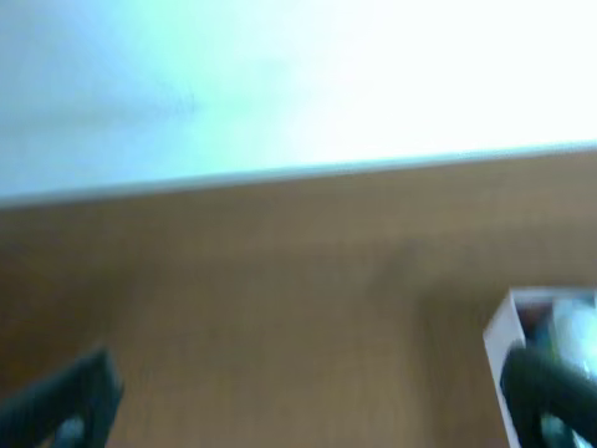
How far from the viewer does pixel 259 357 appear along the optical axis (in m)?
0.43

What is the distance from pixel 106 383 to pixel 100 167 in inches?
23.07

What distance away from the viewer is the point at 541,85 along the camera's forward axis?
0.52 metres

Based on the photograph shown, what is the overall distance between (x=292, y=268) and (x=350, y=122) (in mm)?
218

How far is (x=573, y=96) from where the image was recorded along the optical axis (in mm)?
535

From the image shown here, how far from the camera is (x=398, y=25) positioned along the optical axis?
18.11 inches

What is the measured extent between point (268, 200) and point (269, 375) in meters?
0.26

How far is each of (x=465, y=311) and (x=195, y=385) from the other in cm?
30.1

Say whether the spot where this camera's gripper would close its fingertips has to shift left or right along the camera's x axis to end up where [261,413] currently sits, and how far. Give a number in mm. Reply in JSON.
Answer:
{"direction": "left", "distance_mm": 39}

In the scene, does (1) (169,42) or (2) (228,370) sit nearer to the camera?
(2) (228,370)

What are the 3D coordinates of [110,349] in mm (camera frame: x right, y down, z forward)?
(-212, 141, 463)

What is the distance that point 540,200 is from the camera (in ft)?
1.74

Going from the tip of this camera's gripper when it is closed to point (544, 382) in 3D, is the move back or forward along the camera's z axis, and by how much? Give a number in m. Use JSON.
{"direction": "back", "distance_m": 0.018}

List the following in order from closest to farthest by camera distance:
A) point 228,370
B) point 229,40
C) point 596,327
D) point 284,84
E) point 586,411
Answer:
1. point 586,411
2. point 596,327
3. point 228,370
4. point 229,40
5. point 284,84

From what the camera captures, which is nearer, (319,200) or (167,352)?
(167,352)

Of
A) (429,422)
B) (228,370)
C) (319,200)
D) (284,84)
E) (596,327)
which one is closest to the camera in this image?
(596,327)

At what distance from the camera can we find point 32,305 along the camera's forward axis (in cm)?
51.5

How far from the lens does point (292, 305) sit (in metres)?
0.47

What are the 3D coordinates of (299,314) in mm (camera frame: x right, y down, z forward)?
(1, 103, 464)

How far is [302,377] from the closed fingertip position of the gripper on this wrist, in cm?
34.3

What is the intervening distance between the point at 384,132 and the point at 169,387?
425 millimetres

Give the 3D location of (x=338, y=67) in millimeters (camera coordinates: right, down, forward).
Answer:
(50, -193, 497)

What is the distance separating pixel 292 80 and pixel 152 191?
282 millimetres

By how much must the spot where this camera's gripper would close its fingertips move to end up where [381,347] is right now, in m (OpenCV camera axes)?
(0.085, 0.098, 0.330)

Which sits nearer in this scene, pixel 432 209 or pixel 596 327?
pixel 596 327

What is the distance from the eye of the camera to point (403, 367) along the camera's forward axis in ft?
1.34

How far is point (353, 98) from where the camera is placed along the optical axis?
0.53 metres
